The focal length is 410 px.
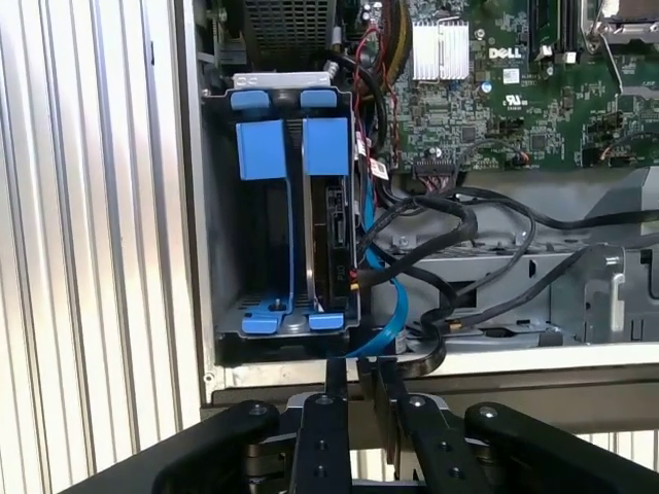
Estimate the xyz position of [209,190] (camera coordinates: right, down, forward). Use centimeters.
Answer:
(-5.8, -3.0, 19.7)

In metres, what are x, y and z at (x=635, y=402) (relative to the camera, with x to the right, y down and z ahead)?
(0.146, 0.072, 0.192)

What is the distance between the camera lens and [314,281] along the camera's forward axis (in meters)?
0.198

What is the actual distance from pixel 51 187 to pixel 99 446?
225mm

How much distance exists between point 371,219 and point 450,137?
0.122 meters

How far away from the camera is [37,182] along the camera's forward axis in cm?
33.7

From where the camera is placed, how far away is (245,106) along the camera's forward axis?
18.2cm

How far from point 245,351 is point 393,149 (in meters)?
0.207

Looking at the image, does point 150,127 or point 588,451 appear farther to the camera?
point 150,127

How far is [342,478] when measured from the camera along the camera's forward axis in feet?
0.243

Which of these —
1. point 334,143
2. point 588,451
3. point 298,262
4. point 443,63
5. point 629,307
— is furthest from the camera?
point 443,63

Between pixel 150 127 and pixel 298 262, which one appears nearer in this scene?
pixel 298 262

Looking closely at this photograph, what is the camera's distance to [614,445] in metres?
0.350

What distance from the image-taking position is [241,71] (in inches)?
8.11

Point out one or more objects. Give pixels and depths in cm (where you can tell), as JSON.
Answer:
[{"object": "disk", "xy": [332, 232], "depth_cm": 19.6}, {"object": "motherboard", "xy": [493, 93], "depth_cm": 32.6}, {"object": "blue cable", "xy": [396, 310]}]

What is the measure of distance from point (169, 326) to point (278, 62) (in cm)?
23.2

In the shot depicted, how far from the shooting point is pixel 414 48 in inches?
12.42

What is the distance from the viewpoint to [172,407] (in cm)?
35.1
